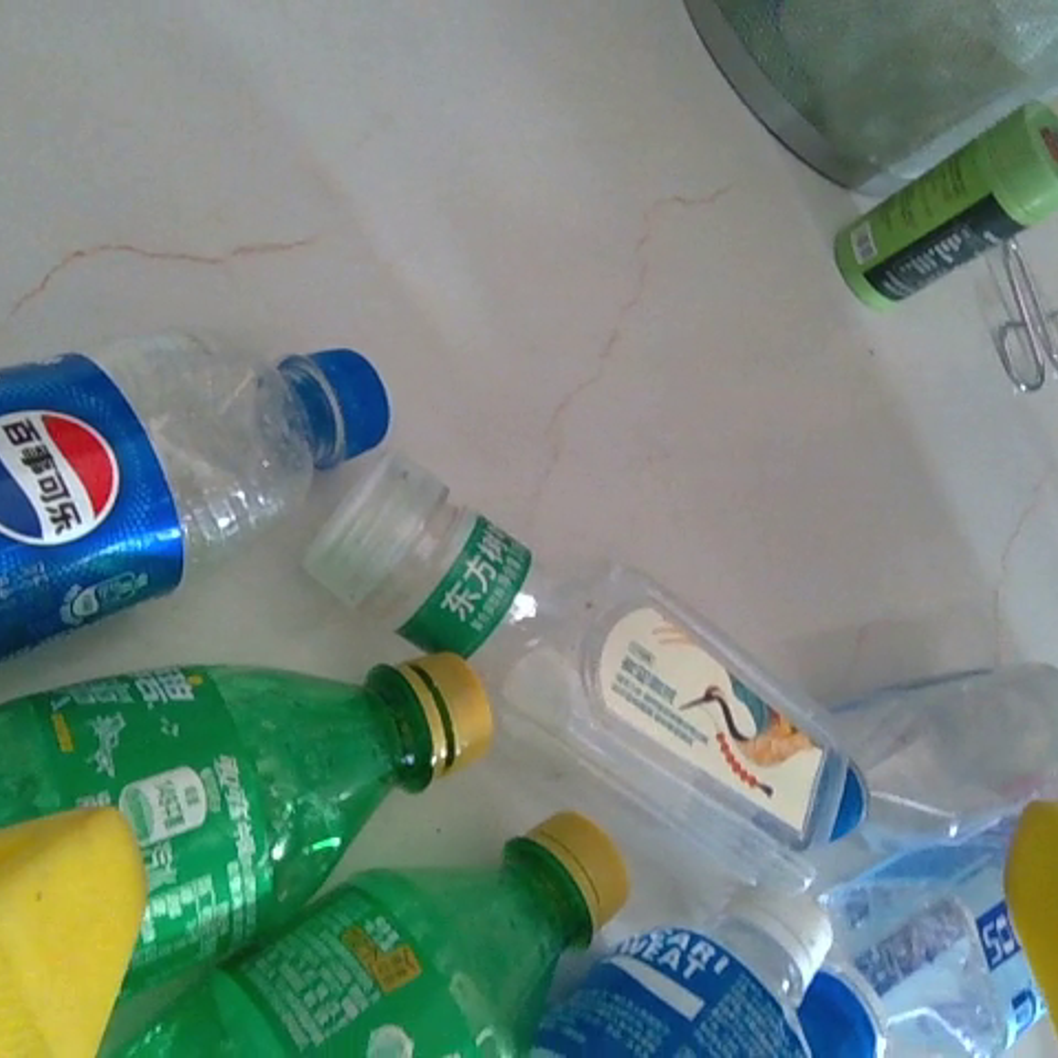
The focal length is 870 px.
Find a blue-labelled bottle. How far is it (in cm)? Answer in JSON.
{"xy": [34, 497], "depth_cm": 16.1}
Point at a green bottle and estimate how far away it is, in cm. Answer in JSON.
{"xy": [243, 772], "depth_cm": 16.1}
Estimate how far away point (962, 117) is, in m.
0.429
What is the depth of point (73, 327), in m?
0.228
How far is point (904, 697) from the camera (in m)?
0.312
